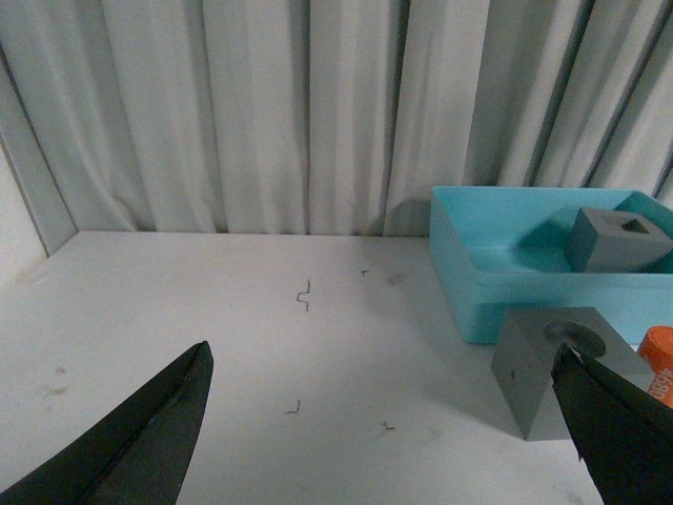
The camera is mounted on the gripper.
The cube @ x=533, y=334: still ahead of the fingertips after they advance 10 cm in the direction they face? yes
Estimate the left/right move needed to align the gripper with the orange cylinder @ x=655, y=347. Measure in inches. Centering the tool tip on the orange cylinder @ x=655, y=347 calls for a sideways translation of 10.7 in right.
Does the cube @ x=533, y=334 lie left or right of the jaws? The side of the gripper that the cube @ x=533, y=334 is on is the right.
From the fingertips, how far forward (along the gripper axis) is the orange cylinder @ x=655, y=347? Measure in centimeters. The forward distance from the fingertips along the gripper's axis to the orange cylinder @ x=655, y=347 is 20.0 cm.
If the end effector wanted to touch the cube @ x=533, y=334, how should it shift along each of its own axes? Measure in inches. In the gripper frame, the offset from the fingertips to the cube @ x=533, y=334 is 6.6 in right, 7.0 in down and 8.4 in forward.
